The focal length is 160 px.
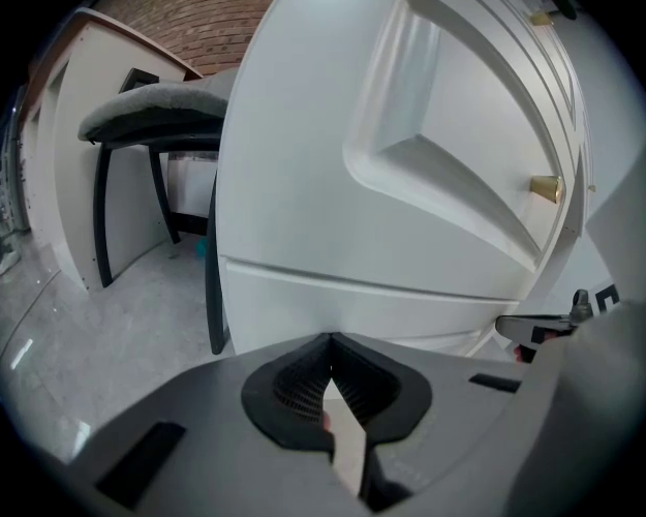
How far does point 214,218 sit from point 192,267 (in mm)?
408

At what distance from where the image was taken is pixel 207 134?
17.1cm

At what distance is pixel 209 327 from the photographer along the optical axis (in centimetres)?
24.0

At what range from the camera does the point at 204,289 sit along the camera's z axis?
15.50 inches

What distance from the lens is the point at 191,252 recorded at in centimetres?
51.2

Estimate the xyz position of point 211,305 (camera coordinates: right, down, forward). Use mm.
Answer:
(-187, 79, 225)

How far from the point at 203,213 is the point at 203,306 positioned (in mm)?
484

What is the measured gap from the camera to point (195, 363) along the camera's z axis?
0.744 feet

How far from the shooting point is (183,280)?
15.39 inches

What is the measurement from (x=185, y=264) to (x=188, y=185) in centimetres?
38.5

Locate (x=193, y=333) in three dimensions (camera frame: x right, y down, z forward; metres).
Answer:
(-0.293, 0.170, 0.277)

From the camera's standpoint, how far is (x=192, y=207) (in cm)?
58.7

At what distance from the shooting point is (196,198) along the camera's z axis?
0.575m

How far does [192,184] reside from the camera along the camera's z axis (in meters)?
0.549

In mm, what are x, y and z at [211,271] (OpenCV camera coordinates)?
(-169, 20, 208)
